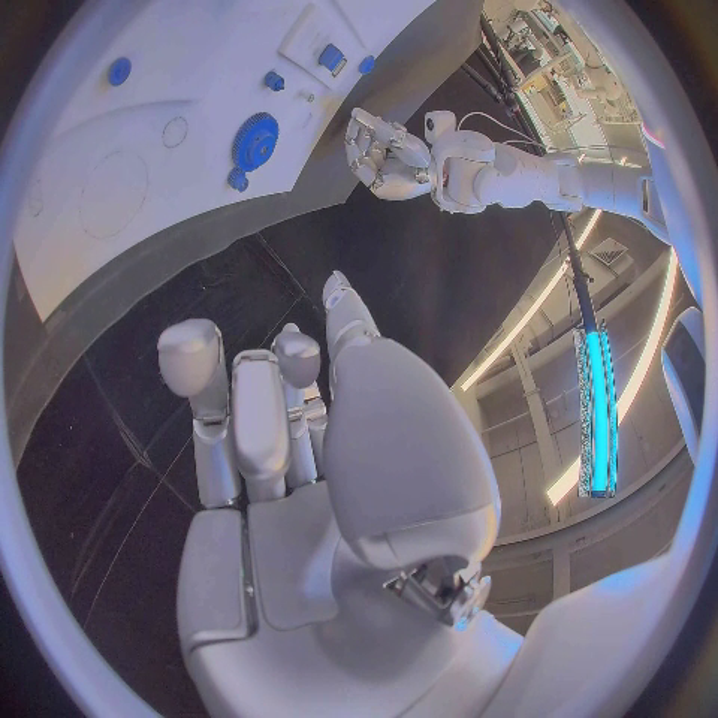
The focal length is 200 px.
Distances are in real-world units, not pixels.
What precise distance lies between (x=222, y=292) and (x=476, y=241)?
1265 mm

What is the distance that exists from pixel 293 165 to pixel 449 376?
4.490 feet

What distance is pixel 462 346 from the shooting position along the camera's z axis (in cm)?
121.4

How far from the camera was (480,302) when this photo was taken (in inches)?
41.98

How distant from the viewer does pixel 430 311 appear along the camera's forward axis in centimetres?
113.0

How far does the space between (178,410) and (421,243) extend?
1207 mm

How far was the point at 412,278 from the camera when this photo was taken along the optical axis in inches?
41.49

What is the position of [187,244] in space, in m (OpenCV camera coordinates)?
(-0.215, -0.120, 0.196)

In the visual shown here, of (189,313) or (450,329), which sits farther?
(450,329)

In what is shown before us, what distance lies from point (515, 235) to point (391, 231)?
2.475 feet

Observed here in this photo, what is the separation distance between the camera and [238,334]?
0.734 meters

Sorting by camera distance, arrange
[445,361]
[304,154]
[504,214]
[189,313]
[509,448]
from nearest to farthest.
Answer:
1. [304,154]
2. [189,313]
3. [504,214]
4. [445,361]
5. [509,448]

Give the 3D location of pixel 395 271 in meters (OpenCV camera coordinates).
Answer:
(0.239, -0.380, 1.044)

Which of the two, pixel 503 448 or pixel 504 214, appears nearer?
pixel 504 214

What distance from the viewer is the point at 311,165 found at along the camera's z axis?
1.042ft

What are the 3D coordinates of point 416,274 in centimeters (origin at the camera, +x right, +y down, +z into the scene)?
(35.7, -37.1, 104.0)

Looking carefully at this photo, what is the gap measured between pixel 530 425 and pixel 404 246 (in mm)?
2647

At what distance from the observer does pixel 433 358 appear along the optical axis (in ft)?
4.175

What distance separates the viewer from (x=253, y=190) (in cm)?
23.8

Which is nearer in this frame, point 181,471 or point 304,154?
point 304,154

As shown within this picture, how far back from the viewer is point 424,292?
1.081 metres

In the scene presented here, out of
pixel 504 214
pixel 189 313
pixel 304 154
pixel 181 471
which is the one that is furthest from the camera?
pixel 504 214

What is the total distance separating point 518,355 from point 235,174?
3200mm
